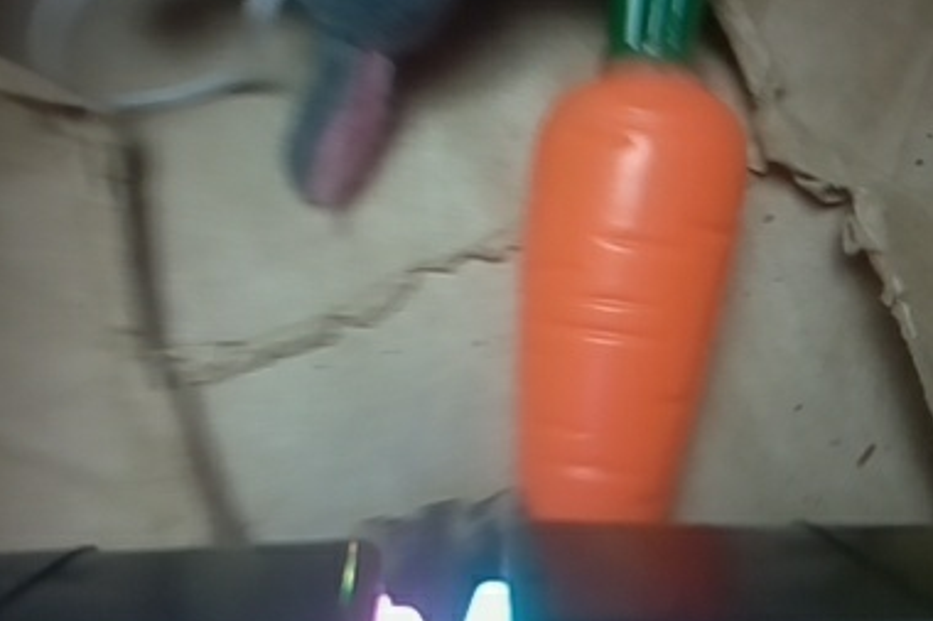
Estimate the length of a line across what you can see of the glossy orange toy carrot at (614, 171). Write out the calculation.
Actual size ≈ 2.7 cm
Opposite edges: (535, 162), (743, 187)
Size in pixels = sqrt((743 - 535)^2 + (187 - 162)^2) = 209 px
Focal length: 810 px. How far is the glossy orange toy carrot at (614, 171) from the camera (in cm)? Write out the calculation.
Depth = focal length * actual size / size in pixels = 810 * 2.7 / 209 = 10.5 cm
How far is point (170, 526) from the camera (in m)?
0.121
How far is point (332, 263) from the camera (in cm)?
12.6
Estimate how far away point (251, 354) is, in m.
0.125
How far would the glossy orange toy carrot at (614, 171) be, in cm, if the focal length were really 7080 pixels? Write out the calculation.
Depth = focal length * actual size / size in pixels = 7080 * 2.7 / 209 = 91.5 cm
